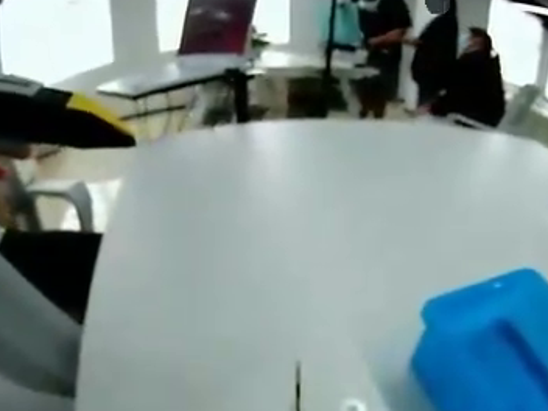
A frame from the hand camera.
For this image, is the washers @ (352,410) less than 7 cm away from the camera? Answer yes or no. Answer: No.
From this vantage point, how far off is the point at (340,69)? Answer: Close to 188.6 cm.
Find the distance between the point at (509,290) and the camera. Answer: Around 19.3 cm.
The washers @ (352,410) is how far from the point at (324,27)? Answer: ~201.0 cm
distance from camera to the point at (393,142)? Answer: About 59.6 cm.
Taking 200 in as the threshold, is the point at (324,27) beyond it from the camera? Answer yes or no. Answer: No.
